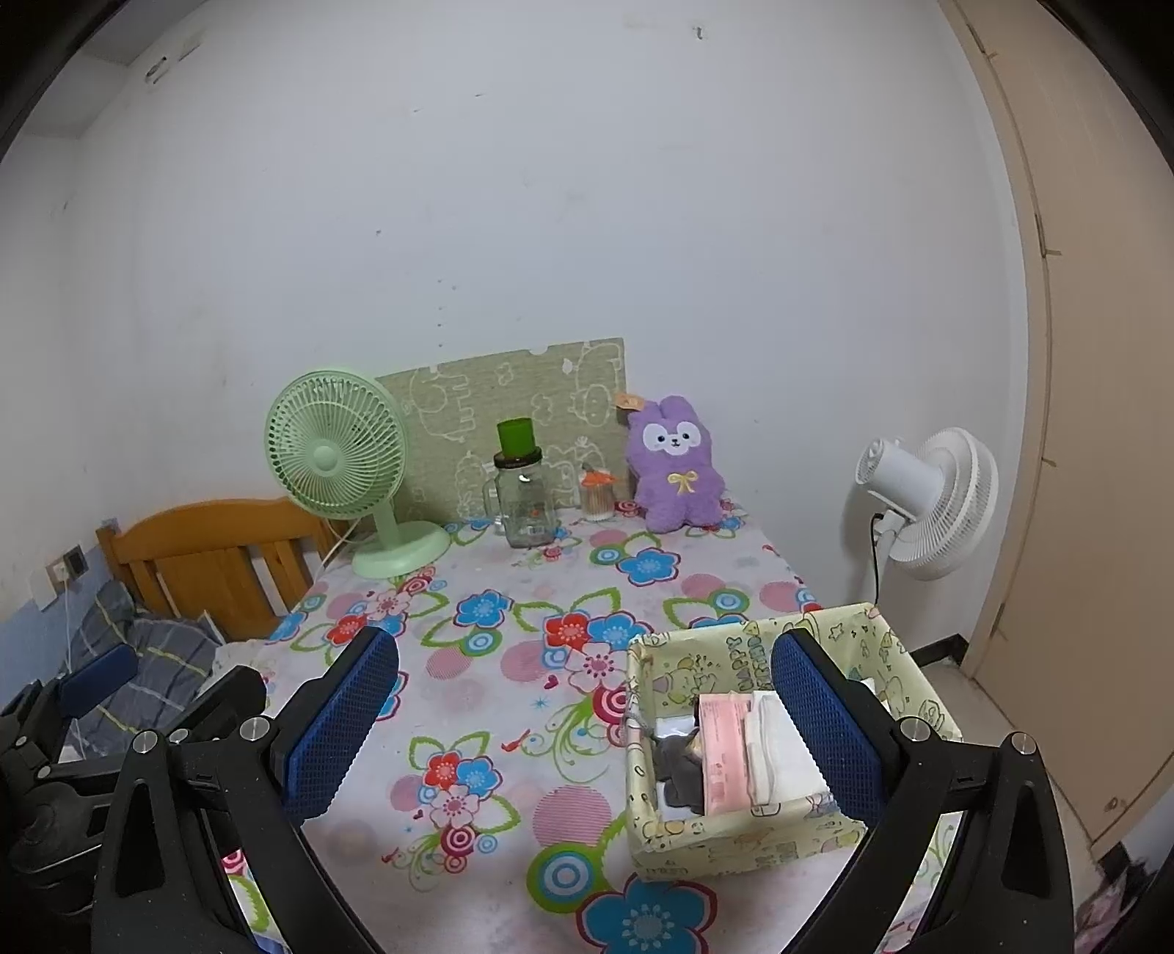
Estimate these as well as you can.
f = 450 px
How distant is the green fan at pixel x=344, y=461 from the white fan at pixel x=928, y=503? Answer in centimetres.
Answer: 91.3 cm
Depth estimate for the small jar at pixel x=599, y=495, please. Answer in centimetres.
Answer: 71.3 cm
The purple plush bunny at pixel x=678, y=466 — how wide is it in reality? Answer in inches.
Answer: 5.0 in
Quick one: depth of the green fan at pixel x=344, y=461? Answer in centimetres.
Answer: 52.8 cm
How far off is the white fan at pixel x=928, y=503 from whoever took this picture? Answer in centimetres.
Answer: 61.6 cm
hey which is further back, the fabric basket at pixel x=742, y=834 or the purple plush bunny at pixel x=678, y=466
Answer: the purple plush bunny
